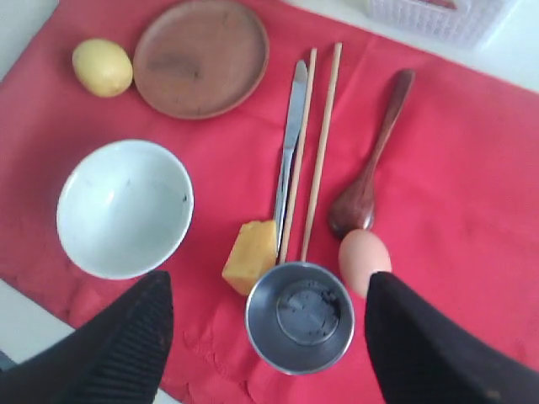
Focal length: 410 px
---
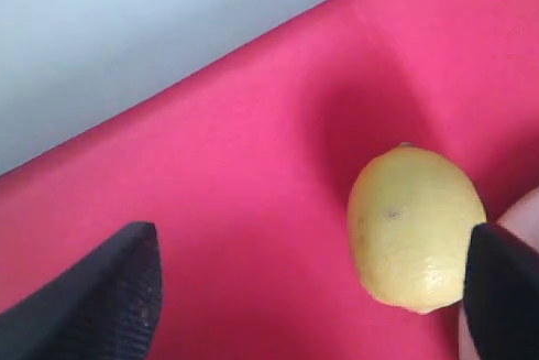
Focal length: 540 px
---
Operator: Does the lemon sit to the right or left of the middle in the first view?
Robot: Left.
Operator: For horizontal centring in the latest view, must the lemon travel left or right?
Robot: Left.
